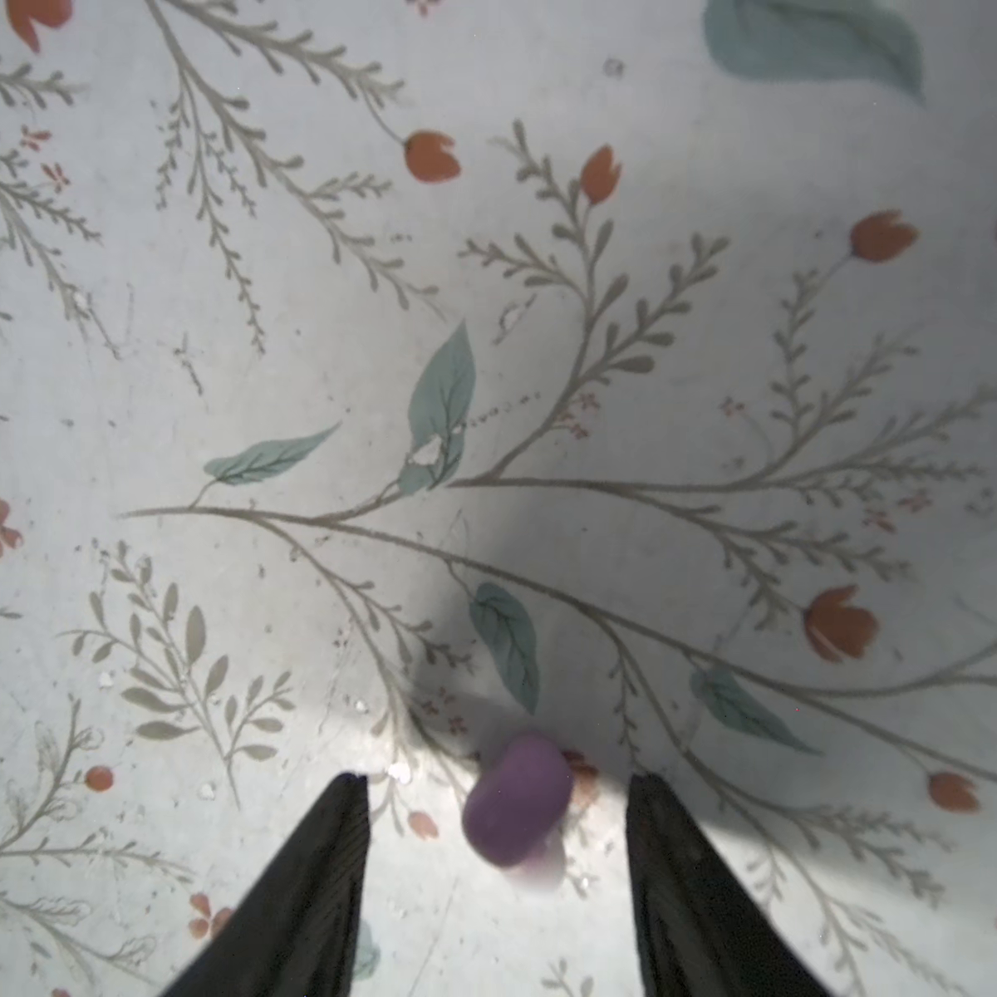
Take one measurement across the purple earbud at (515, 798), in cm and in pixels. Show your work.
Physical span ≈ 1.5 cm
Edges: (483, 772), (555, 830)
Span in the image = √((555 − 483)² + (830 − 772)²) = 92 px
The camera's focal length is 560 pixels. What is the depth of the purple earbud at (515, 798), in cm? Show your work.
Depth = focal length × physical span ÷ span in the image = 560 × 1.5 ÷ 92 = 9.1 cm
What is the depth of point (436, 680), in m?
0.104
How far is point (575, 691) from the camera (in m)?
0.099
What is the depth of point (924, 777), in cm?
9.0
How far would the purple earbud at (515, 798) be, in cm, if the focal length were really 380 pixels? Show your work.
Depth = focal length × physical span ÷ span in the image = 380 × 1.5 ÷ 92 = 6.2 cm
